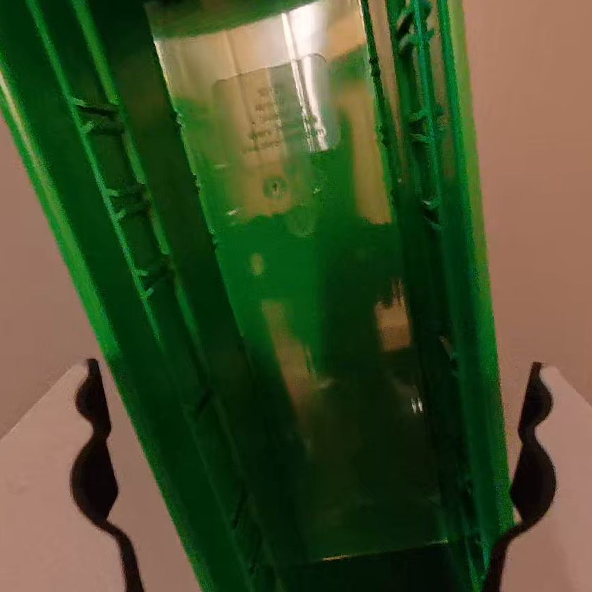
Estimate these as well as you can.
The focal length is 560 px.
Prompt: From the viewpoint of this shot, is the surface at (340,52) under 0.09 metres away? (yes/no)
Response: no

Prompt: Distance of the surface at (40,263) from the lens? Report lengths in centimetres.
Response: 25.9 centimetres

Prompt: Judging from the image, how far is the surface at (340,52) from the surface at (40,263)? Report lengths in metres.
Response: 0.153 metres

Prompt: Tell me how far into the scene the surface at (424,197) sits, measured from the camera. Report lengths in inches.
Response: 6.9 inches

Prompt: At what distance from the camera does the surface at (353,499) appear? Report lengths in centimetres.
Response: 25.6 centimetres

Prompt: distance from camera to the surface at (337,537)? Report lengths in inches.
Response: 10.3 inches

